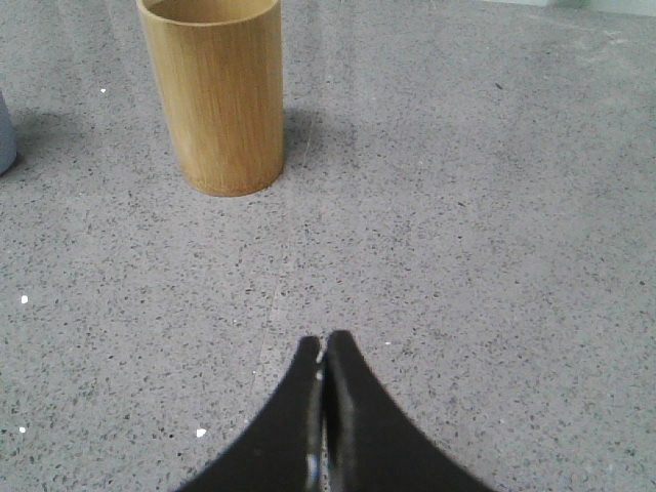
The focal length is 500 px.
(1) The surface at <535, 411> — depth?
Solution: About 268 mm from the camera.
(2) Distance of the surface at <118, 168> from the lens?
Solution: Somewhere near 383 mm.
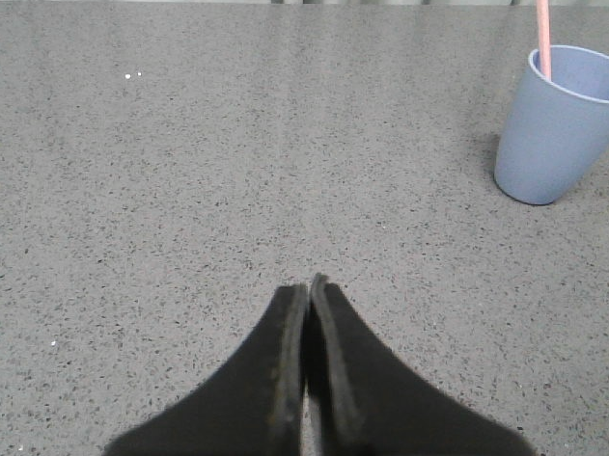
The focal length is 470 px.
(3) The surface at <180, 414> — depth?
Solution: About 65 mm from the camera.
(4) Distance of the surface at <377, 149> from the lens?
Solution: Somewhere near 417 mm.
